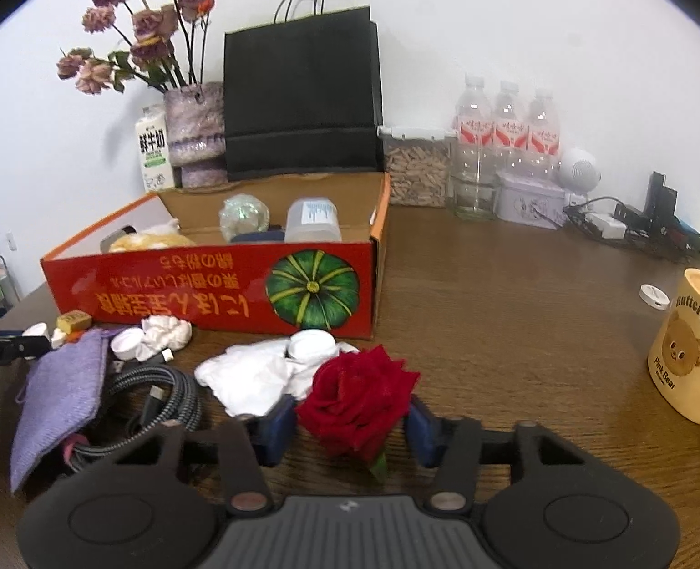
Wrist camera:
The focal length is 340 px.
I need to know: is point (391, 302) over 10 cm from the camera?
yes

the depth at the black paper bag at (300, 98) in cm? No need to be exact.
47 cm

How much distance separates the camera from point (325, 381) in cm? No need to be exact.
13 cm

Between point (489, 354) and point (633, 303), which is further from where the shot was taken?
point (633, 303)

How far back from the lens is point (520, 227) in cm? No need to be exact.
45 cm

